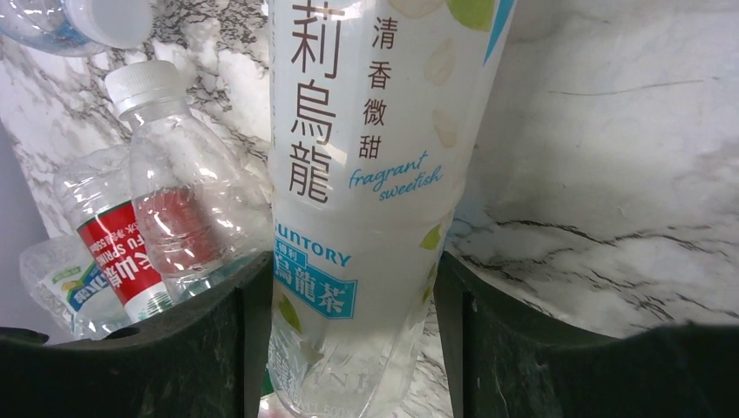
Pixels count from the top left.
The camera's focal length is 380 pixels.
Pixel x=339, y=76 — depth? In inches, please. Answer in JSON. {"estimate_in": 3.1}
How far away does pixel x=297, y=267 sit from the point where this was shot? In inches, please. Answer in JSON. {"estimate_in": 4.2}
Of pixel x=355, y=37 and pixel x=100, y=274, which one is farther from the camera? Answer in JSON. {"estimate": "pixel x=100, y=274"}
